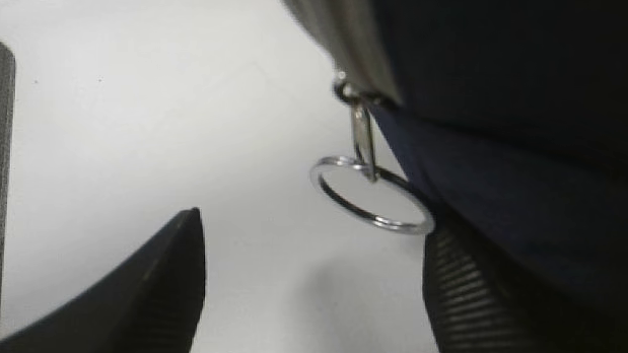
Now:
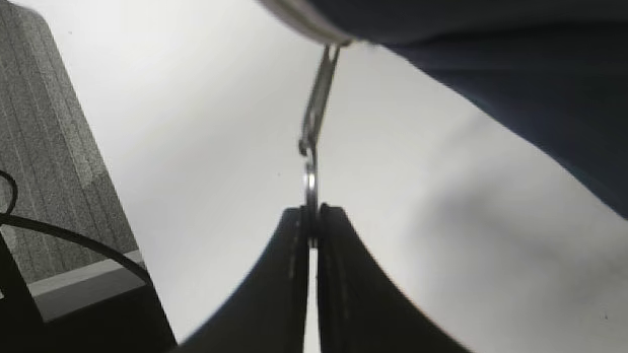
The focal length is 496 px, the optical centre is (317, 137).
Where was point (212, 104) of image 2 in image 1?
[152, 193]
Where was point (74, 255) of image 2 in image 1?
out of view
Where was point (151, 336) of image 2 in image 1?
out of view
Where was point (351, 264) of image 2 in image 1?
on the gripper
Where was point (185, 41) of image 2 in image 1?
[149, 119]
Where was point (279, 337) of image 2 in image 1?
on the gripper
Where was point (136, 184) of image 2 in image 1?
[31, 258]
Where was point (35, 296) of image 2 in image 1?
out of view
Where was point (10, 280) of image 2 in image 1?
out of view
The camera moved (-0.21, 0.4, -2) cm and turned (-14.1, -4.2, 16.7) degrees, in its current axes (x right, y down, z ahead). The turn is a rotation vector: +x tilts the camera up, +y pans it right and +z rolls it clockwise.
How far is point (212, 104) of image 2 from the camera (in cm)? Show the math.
In image 1: (152, 193)
Lens distortion: small
Without the rotation = (152, 193) rotated by (14.1, 4.2, -16.7) degrees = (197, 111)
Shift in x = 197 - 212 = -15 px
Pixels from centre = 197 - 317 = -120 px
Depth = (focal length * move right - pixels from centre * move ahead) / shift = (496 * (-0.21) - (-120) * (-2)) / (-15) = (-104.16 - 240) / (-15) = -344.16 / (-15) = 22.9 cm
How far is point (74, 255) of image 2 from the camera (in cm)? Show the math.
In image 1: out of view, so can't triangulate
Depth by eye ≈ 123.7 cm
